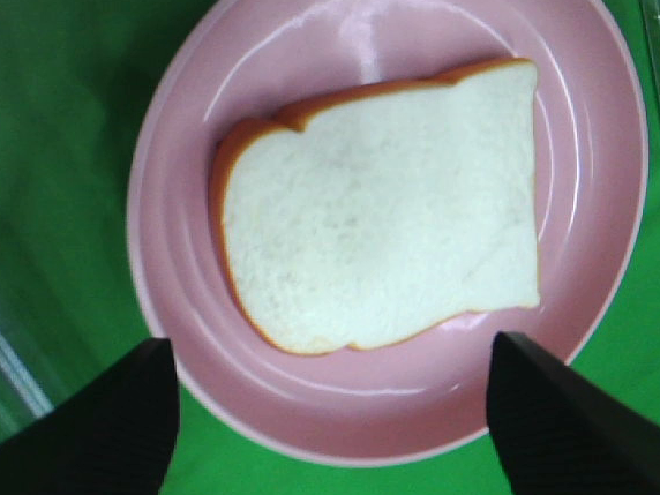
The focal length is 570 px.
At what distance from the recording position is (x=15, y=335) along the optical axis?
7.95 inches

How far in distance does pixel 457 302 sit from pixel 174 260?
11.3 cm

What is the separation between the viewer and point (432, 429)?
0.832ft

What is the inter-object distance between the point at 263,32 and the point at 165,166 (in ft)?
0.179

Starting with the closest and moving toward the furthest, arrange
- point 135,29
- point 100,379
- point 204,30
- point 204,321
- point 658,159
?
point 100,379, point 204,30, point 135,29, point 204,321, point 658,159

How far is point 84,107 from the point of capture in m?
0.188

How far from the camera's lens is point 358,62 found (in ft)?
0.685

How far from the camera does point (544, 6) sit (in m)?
0.211

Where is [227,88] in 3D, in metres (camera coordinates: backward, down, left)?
(-0.190, -0.054, 0.034)

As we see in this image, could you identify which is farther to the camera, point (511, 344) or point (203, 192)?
point (203, 192)

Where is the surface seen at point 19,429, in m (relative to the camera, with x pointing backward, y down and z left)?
(-0.212, 0.066, 0.113)

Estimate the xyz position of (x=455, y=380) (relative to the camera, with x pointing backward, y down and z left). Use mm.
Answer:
(-265, 61, -58)

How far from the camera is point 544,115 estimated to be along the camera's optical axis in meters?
0.241

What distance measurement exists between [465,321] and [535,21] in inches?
5.15

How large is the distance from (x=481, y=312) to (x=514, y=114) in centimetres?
8.3

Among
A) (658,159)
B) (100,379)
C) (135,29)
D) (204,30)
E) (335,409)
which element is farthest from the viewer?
(658,159)

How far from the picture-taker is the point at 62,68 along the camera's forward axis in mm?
182

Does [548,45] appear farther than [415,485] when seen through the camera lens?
No

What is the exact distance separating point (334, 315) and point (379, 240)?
3.3 cm

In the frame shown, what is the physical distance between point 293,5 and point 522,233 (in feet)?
0.421

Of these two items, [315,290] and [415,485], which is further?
[415,485]

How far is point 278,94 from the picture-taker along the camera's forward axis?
0.200m

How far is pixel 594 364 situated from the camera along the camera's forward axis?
1.021ft
